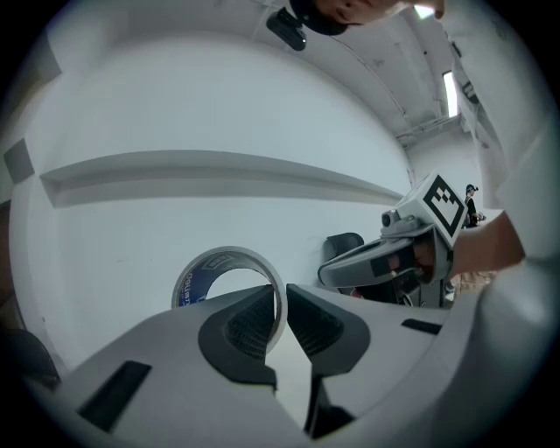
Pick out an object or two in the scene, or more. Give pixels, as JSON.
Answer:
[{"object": "band", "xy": [230, 263]}]

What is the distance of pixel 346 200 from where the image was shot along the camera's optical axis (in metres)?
1.050

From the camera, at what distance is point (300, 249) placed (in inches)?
30.82

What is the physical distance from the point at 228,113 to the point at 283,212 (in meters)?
0.585

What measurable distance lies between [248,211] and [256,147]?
0.306m

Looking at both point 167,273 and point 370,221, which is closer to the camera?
point 167,273

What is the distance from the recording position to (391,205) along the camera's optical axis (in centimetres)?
165.2

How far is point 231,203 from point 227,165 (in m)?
0.183

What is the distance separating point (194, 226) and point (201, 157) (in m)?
0.297

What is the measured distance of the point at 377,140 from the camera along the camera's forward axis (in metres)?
1.381

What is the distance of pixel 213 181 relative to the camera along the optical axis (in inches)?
22.81

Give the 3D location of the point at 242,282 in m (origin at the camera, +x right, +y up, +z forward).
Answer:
(-0.186, -0.296, 0.610)

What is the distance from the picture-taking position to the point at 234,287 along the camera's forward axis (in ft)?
1.923

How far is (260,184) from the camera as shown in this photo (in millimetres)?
692

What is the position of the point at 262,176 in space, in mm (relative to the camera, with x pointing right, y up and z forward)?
(-96, 256, 701)

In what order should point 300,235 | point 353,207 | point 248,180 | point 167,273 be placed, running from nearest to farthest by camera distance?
point 167,273 → point 248,180 → point 300,235 → point 353,207

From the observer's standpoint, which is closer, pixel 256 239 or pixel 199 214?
pixel 199 214

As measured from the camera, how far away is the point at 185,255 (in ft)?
1.632
